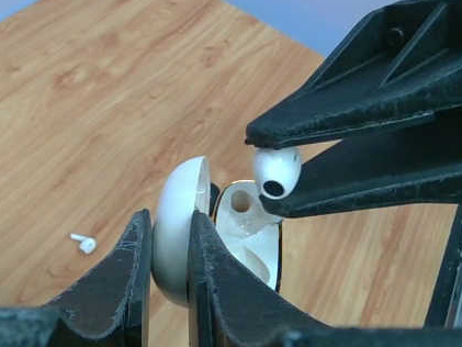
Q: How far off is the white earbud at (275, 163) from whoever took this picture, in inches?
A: 5.4 in
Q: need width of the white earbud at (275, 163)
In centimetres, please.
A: 1.4 cm
